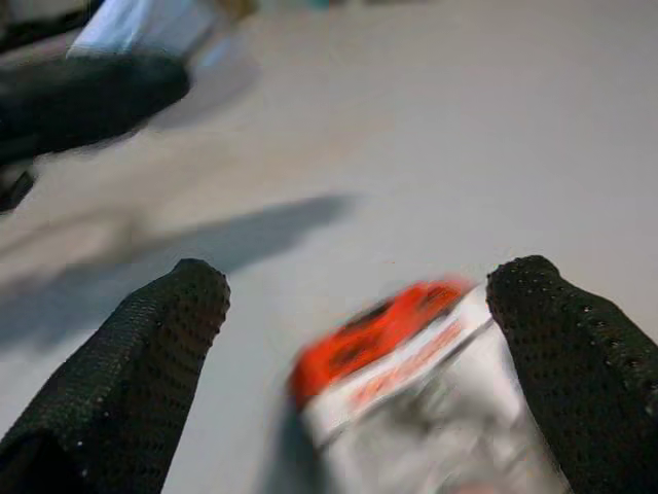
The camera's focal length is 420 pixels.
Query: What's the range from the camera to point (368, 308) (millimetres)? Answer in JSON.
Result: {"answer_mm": 159}
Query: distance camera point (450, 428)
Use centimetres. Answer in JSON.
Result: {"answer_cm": 11.2}
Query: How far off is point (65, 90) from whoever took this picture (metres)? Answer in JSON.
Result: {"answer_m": 0.124}
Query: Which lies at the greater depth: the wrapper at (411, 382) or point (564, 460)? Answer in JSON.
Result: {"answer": "wrapper at (411, 382)"}
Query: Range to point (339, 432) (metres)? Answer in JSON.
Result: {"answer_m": 0.116}
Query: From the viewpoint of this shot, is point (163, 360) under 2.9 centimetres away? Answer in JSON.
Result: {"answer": false}
